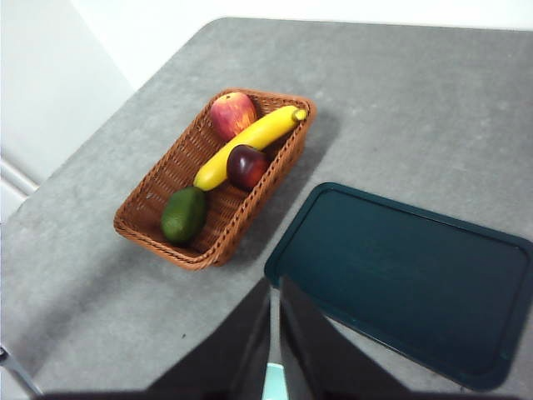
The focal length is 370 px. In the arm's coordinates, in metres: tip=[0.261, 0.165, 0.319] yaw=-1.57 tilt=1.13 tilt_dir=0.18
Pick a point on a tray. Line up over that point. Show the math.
Tray: at (400, 284)
Where the gripper would land: below the image
Error right in the image ~ 0.039 m
Error up in the image ~ 0.142 m
Image right, in the arm's axes = (cos(yaw), sin(yaw)) = (cos(-1.57), sin(-1.57)) = (0.001, -1.000)
Image up, in the arm's axes = (-sin(yaw), cos(yaw)) = (1.000, 0.001)
Move = error right * image right + error up * image up = 0.039 * (0.001, -1.000) + 0.142 * (1.000, 0.001) = (0.142, -0.039) m
Target = tip + move = (0.261, 0.165) + (0.142, -0.039) = (0.403, 0.126) m
Length of the move = sqrt(0.142**2 + (-0.039)**2) = 0.147 m
Lined up to begin with (within 0.02 m)? 0.147 >= 0.02, so no
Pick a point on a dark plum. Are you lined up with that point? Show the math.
Dark plum: at (247, 165)
Where the gripper would land: below the image
Error right in the image ~ -0.112 m
Error up in the image ~ 0.300 m
Image right, in the arm's axes = (cos(yaw), sin(yaw)) = (cos(-1.57), sin(-1.57)) = (0.001, -1.000)
Image up, in the arm's axes = (-sin(yaw), cos(yaw)) = (1.000, 0.001)
Move = error right * image right + error up * image up = -0.112 * (0.001, -1.000) + 0.300 * (1.000, 0.001) = (0.300, 0.112) m
Target = tip + move = (0.261, 0.165) + (0.300, 0.112) = (0.561, 0.277) m
Length of the move = sqrt(0.300**2 + 0.112**2) = 0.320 m
Lined up (within 0.02 m)? 0.320 >= 0.02, so no
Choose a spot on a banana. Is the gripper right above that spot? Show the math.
Banana: at (250, 141)
Where the gripper would land: below the image
Error right in the image ~ -0.113 m
Error up in the image ~ 0.355 m
Image right, in the arm's axes = (cos(yaw), sin(yaw)) = (cos(-1.57), sin(-1.57)) = (0.001, -1.000)
Image up, in the arm's axes = (-sin(yaw), cos(yaw)) = (1.000, 0.001)
Move = error right * image right + error up * image up = -0.113 * (0.001, -1.000) + 0.355 * (1.000, 0.001) = (0.355, 0.113) m
Target = tip + move = (0.261, 0.165) + (0.355, 0.113) = (0.616, 0.278) m
Length of the move = sqrt(0.355**2 + 0.113**2) = 0.373 m
Lined up (within 0.02 m)? 0.373 >= 0.02, so no
